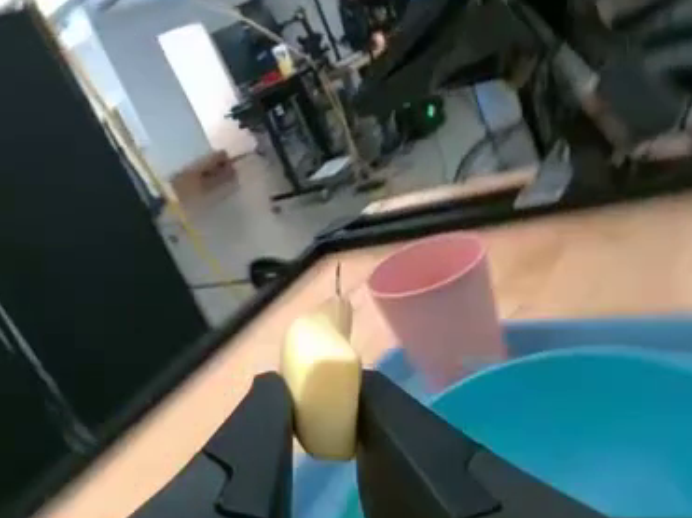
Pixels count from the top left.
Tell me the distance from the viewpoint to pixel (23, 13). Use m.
2.24 m
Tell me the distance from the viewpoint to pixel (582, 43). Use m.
0.27 m
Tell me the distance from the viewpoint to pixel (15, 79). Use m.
2.18 m
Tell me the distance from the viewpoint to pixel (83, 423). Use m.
2.27 m
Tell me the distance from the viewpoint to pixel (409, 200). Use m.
0.93 m
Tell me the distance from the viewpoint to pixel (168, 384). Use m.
0.64 m
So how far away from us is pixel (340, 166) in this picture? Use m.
4.82 m
